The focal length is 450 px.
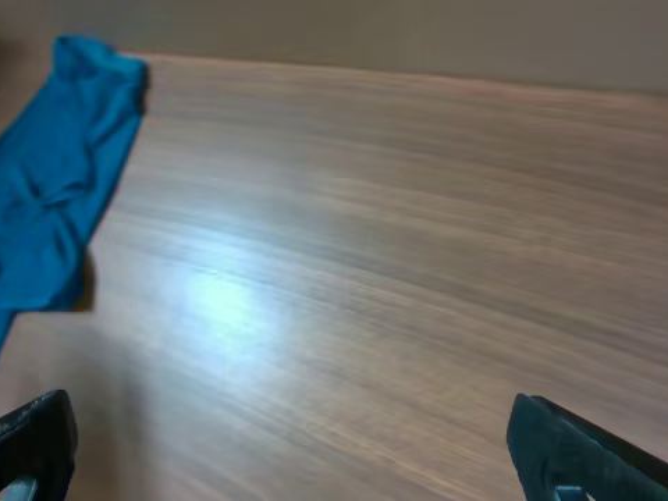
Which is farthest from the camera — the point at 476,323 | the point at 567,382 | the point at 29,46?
the point at 29,46

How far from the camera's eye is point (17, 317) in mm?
528

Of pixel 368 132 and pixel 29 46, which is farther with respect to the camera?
pixel 29 46

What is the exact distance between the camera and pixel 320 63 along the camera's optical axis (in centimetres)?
53.5

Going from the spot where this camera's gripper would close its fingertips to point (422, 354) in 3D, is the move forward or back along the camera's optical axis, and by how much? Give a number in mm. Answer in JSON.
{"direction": "forward", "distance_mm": 296}

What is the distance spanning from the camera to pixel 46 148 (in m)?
0.595

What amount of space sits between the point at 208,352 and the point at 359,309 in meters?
0.159

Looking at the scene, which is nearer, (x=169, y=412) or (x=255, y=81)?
(x=169, y=412)

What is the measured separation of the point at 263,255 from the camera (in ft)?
1.531

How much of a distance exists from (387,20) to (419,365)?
1.064ft

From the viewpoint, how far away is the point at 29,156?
598mm

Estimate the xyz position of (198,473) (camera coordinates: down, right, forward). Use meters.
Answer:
(0.204, -0.124, 0.402)

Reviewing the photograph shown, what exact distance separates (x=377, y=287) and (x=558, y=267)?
0.497 ft

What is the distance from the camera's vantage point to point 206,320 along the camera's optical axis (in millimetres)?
456

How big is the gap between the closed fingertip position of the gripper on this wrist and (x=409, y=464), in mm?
308

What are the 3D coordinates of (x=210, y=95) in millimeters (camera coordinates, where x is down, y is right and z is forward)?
(-201, -160, 574)

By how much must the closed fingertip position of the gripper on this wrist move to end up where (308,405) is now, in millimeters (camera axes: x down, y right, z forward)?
(103, -16, 305)

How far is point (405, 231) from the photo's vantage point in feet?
1.427

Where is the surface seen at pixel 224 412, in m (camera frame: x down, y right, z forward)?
(0.152, -0.103, 0.416)

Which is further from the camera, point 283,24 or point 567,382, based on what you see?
point 283,24

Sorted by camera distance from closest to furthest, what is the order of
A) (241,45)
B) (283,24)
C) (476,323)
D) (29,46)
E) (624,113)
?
(476,323) < (624,113) < (283,24) < (241,45) < (29,46)

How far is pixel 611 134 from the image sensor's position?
0.416 metres

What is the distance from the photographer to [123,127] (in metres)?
0.587

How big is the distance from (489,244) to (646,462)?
1.167ft

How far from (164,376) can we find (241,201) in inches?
7.97

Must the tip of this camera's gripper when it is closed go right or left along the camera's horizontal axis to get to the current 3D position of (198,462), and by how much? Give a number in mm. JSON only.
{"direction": "left", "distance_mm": 118}

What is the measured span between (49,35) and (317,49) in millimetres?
494
